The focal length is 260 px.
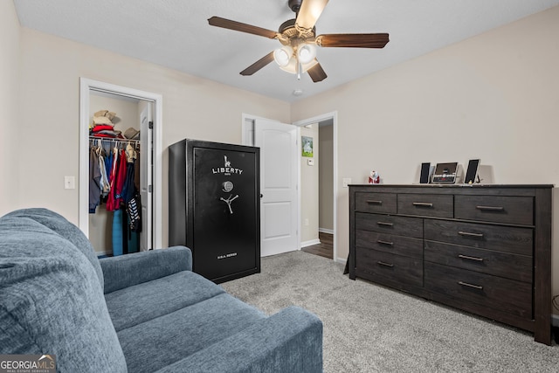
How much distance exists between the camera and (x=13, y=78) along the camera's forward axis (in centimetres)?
205

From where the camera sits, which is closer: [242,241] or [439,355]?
[439,355]

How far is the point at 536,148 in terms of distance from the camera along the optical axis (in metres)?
2.17

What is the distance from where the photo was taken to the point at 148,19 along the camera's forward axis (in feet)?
7.47

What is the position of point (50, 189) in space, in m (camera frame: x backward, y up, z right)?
(-2.49, -0.02, -2.19)

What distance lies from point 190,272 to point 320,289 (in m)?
1.47

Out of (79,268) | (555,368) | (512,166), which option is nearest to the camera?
(79,268)

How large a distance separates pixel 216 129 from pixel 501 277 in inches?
134

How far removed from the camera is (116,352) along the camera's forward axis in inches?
23.7

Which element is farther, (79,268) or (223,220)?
(223,220)

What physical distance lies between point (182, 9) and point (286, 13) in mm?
860

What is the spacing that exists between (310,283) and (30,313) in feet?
8.94

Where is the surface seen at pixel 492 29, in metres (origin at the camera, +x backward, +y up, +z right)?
(-2.40, 1.44, 1.95)

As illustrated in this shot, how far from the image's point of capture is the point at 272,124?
4105 millimetres

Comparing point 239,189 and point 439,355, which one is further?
point 239,189

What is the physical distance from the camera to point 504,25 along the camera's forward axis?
2336 millimetres

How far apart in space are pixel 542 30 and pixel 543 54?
0.68ft

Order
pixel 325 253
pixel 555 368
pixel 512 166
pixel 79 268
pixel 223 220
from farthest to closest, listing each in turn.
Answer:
pixel 325 253 → pixel 223 220 → pixel 512 166 → pixel 555 368 → pixel 79 268

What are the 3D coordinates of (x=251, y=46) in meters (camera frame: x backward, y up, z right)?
(-2.71, 1.45, -0.29)

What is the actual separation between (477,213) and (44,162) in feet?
12.7

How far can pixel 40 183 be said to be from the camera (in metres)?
2.45

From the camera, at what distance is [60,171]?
2539 mm

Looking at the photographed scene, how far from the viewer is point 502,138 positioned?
2.34 meters
